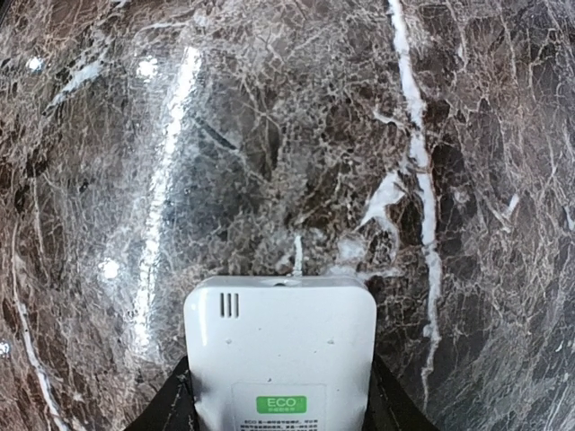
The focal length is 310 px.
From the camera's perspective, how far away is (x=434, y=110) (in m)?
0.10

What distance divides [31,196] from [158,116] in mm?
65

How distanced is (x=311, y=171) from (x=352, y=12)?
64 mm

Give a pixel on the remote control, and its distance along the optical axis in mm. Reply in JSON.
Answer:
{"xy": [280, 355], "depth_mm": 78}

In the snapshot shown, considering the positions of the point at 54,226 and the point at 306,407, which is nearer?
the point at 306,407

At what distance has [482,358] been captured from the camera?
0.316ft

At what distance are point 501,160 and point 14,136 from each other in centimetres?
20.1

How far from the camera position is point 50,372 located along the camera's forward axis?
3.91 inches

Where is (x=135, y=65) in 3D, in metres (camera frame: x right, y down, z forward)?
(-0.053, -0.056, 0.096)

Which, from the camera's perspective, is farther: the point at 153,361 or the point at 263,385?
the point at 153,361

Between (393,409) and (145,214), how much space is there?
9.4 centimetres

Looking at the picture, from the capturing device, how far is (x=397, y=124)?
3.75 inches

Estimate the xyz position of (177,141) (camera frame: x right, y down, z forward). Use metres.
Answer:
(-0.034, -0.025, 0.097)

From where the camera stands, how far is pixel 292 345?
0.256ft

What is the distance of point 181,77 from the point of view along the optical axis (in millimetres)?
96

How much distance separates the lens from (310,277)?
3.43 inches

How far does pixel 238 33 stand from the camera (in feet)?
0.31
